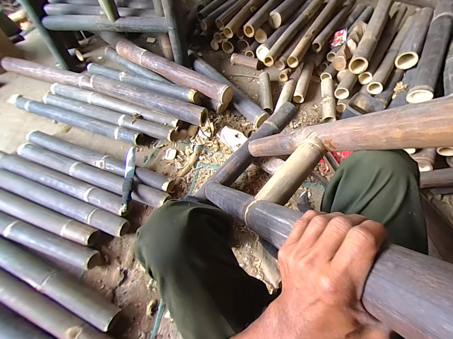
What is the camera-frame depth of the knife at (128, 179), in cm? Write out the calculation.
Edge pixels: (133, 146), (124, 213)
Real span across the view ≈ 25.2 cm
Span in pixels = √((133 − 124)² + (213 − 146)²) = 68 px
Focal length ≈ 210 px
Distance from the camera = focal length × real span / span in pixels = 210 × 25.2 / 68 = 77.8 cm
